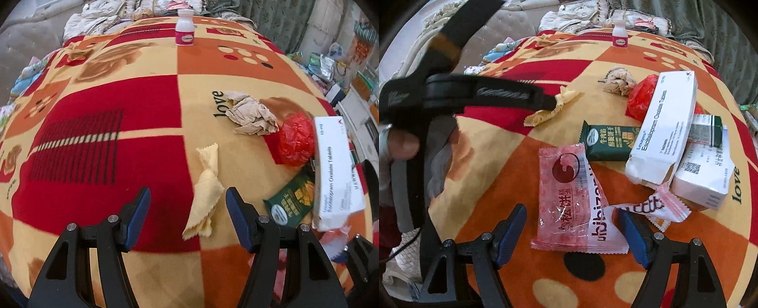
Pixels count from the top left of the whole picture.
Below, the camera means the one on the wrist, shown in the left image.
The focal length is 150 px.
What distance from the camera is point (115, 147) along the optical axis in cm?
15.7

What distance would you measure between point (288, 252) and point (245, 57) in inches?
15.28

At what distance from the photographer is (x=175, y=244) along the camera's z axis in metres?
0.114

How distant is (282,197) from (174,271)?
125mm

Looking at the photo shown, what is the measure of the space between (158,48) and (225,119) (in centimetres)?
26.3

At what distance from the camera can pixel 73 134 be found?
6.42 inches

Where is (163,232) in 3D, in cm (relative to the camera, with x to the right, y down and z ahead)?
(-2.3, 6.8, 11.9)

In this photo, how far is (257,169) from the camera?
0.156m

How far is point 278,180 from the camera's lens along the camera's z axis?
150mm

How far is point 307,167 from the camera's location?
150mm

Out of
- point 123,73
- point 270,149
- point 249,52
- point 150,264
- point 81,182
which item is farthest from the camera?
point 249,52

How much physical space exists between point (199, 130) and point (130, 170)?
0.091m

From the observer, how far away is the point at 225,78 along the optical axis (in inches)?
9.30

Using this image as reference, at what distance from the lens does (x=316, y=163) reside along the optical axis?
0.119 m

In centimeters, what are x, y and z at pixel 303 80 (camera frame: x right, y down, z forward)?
(32.6, -20.8, 29.7)

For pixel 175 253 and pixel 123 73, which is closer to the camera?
pixel 175 253
